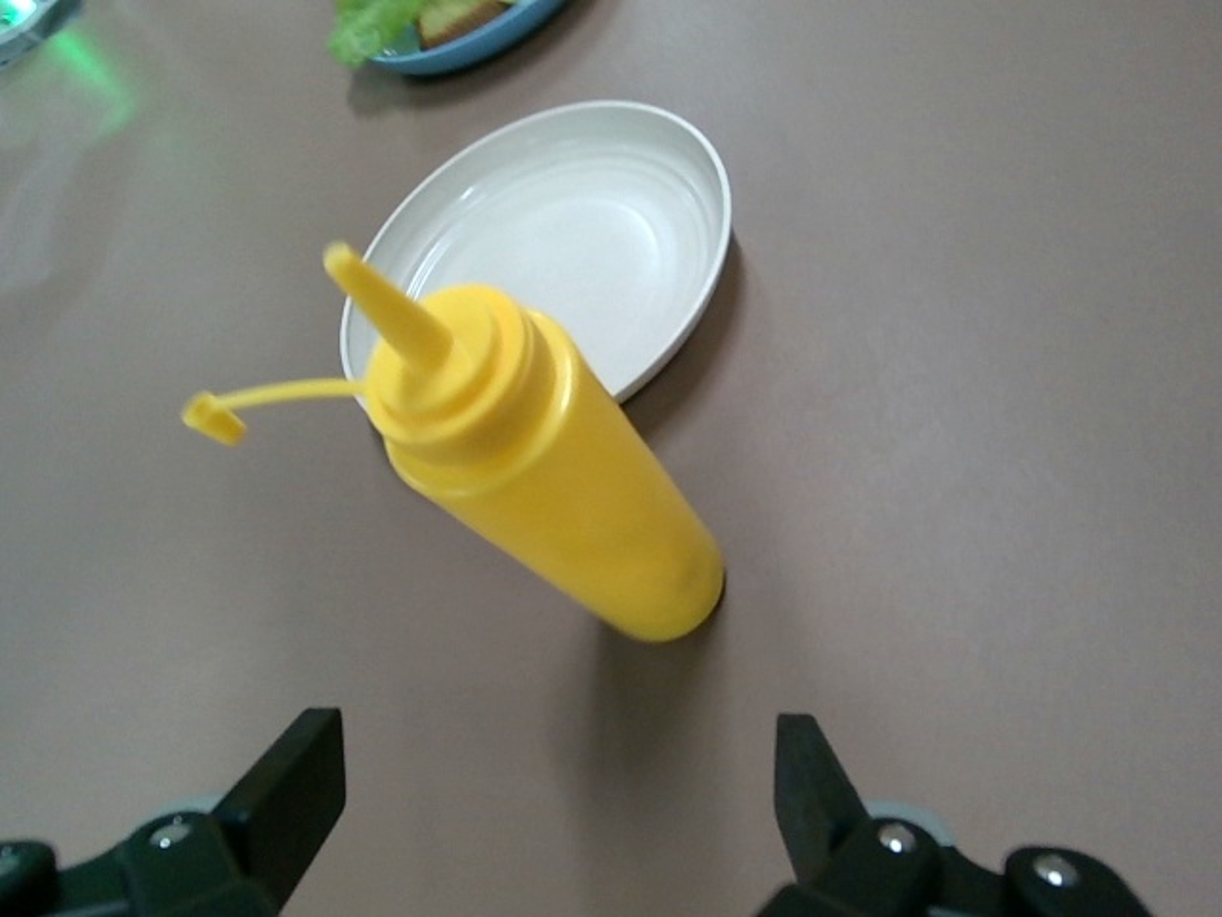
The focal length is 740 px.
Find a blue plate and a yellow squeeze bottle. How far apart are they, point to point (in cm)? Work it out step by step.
Blue plate: at (451, 56), depth: about 46.0 cm
Yellow squeeze bottle: at (493, 419), depth: about 14.1 cm
Offset across the image: about 25.9 cm
Depth offset = 46.0 - 14.1 = 31.9 cm
Total distance = sqrt(offset across the image^2 + depth offset^2) = sqrt(25.9^2 + 31.9^2) = 41.1 cm
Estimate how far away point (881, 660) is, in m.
0.233
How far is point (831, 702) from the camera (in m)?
0.233
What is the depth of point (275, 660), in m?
0.325
